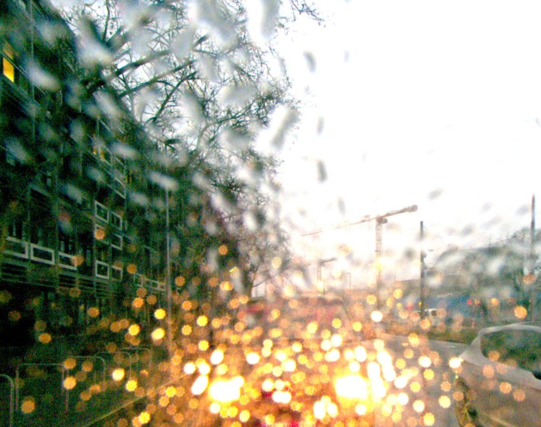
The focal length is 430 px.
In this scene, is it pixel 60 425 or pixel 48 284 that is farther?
pixel 48 284

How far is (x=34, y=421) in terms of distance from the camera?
6946 millimetres

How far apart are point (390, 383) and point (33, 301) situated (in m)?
21.2

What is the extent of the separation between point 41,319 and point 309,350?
77.5 ft

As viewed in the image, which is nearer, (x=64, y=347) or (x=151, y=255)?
(x=64, y=347)

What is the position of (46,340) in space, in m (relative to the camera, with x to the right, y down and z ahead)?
(-12.78, 7.38, 24.76)

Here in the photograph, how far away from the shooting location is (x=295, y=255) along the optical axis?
62.6 metres

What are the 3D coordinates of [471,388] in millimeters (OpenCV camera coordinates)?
(2466, 2089, 4716)

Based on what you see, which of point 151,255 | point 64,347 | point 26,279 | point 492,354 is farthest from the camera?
point 151,255

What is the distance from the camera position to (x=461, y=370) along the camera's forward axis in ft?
17.0

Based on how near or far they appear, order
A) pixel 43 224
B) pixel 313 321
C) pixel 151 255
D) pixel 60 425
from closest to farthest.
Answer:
pixel 313 321 → pixel 60 425 → pixel 43 224 → pixel 151 255

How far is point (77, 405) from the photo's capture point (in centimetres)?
841

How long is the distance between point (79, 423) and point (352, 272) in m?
62.5

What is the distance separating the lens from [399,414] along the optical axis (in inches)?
253

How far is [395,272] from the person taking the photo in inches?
1655

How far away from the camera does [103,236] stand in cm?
3379

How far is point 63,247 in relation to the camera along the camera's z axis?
28492mm

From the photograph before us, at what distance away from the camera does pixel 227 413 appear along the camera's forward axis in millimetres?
3989

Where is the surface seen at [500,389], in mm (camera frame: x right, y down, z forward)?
(2467, 1835, 4106)

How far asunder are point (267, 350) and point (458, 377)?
102 inches

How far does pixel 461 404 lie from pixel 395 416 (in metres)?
1.73

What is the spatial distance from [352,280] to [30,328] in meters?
50.6

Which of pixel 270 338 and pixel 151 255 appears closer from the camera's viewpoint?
pixel 270 338
